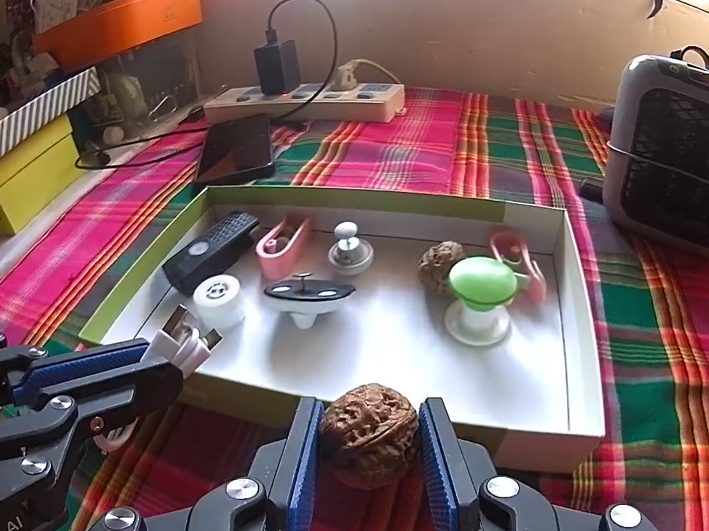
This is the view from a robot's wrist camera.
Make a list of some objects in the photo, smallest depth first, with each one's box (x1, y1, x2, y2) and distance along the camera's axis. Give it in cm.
1. white shallow box: [81, 187, 605, 472]; 17.6 cm
2. green mushroom-shaped toy: [445, 256, 519, 346]; 18.5 cm
3. pink plastic clip: [489, 229, 547, 304]; 22.9 cm
4. black remote control: [163, 211, 258, 296]; 24.1 cm
5. pink plastic clip: [256, 216, 312, 282]; 25.3 cm
6. black smartphone: [195, 115, 275, 185]; 37.2 cm
7. white power strip: [204, 84, 405, 124]; 40.8 cm

